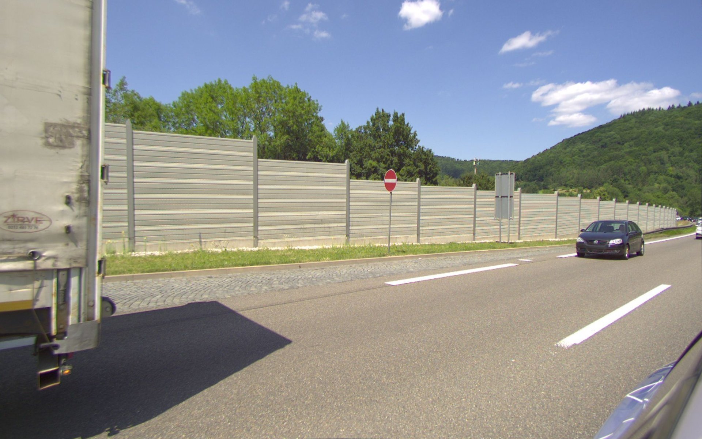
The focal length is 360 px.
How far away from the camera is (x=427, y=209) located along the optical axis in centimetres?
1780

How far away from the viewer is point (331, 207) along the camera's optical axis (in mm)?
15148

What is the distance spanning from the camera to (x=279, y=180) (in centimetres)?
1393

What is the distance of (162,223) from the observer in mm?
11984

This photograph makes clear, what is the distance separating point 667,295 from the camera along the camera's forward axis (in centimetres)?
691

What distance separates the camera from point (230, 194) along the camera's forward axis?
42.9ft

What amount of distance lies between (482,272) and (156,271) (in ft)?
26.5

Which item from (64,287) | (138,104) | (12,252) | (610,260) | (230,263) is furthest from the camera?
(610,260)

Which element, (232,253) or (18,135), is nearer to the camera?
(18,135)

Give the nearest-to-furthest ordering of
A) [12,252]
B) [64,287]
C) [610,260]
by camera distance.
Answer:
[12,252]
[64,287]
[610,260]

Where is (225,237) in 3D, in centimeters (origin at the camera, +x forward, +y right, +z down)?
(1305, -433, 78)

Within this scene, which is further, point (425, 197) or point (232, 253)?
point (425, 197)

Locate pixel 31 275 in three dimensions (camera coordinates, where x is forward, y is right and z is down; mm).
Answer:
(2150, -1862, 341)

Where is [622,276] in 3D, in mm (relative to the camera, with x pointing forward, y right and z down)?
(9117, 6928, 1472)

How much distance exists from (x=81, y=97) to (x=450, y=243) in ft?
52.6

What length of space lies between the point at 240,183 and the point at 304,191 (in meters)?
2.53

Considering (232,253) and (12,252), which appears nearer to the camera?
(12,252)

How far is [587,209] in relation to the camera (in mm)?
26655

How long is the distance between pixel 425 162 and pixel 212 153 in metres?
43.4

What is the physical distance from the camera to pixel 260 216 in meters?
13.6

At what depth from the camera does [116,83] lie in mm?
2429

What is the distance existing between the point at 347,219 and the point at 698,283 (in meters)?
10.8

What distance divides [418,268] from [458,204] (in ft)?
31.0
